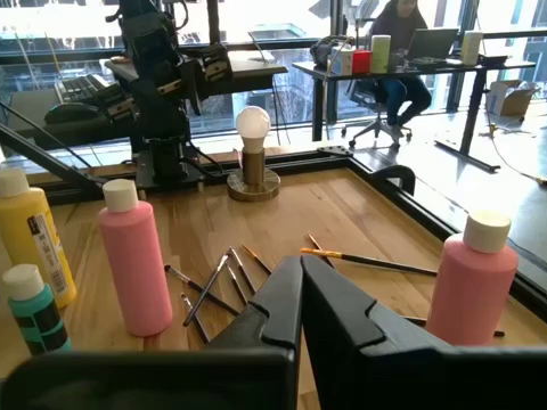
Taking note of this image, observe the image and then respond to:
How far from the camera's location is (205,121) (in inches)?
141.03

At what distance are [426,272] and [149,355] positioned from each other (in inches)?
18.70

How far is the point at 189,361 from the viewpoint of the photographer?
1.36 inches

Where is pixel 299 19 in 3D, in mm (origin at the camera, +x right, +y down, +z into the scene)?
(243, -1759, 3496)

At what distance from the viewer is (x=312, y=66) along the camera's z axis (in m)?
2.624

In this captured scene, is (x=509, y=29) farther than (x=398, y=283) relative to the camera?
Yes

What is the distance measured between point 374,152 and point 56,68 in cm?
289.4

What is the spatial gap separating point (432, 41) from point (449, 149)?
3.556ft

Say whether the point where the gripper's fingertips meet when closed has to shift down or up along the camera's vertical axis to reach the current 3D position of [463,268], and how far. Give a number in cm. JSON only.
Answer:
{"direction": "down", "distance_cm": 2.6}

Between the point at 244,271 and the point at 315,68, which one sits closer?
the point at 244,271

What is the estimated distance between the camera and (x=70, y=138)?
0.898 metres

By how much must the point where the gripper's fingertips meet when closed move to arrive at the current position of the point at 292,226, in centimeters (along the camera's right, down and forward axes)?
(1.9, 1.4, 46.2)

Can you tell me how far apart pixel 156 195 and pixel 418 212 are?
45.5 centimetres

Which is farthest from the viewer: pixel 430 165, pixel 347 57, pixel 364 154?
pixel 364 154

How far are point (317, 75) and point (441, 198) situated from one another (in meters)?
1.160

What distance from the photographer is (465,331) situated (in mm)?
277

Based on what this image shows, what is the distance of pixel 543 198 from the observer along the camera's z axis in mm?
2435

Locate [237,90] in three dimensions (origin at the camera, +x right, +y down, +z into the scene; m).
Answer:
(-0.107, -0.341, 1.098)

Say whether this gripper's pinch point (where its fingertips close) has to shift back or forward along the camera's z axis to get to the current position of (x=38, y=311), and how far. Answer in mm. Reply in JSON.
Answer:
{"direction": "forward", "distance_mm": 215}

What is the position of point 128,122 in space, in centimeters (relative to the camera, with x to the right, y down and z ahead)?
(-20.3, -11.6, 51.4)

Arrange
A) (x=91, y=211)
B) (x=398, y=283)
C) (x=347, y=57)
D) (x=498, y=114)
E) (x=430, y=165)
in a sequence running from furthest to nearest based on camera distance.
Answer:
(x=498, y=114), (x=430, y=165), (x=347, y=57), (x=91, y=211), (x=398, y=283)

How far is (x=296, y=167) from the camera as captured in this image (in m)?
0.757

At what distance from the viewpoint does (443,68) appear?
2.402 m

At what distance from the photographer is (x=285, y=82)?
3558 millimetres

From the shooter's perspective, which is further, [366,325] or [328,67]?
[328,67]

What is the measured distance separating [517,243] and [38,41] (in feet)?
12.591

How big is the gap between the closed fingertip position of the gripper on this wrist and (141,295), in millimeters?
291
